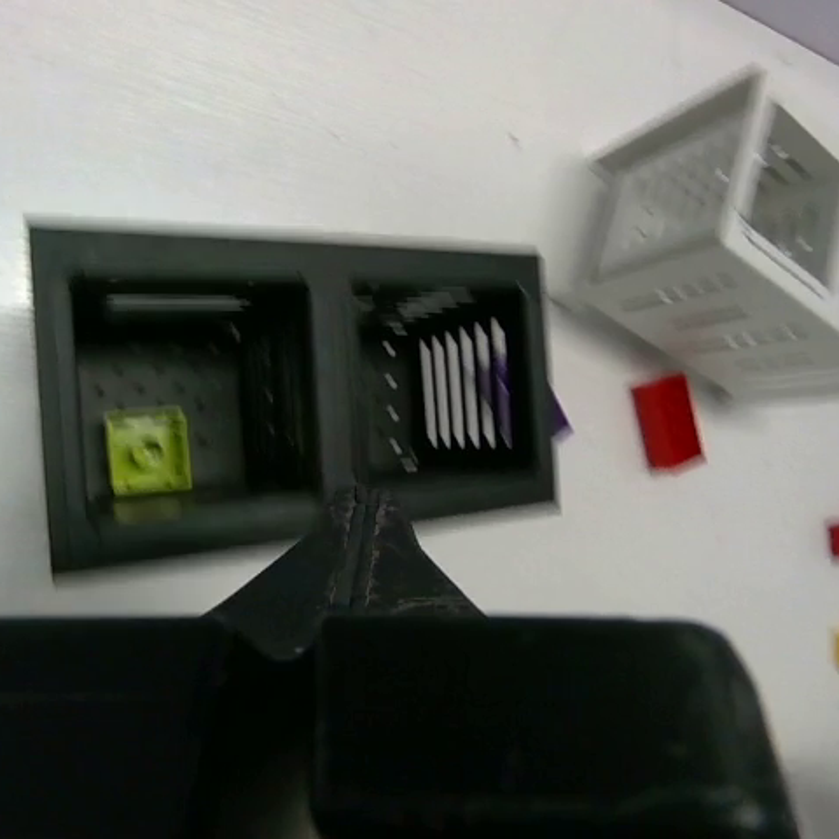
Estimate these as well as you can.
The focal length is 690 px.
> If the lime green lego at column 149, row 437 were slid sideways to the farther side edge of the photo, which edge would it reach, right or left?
right
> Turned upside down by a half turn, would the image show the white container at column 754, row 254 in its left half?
yes
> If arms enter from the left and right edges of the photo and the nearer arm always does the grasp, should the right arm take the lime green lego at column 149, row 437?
no
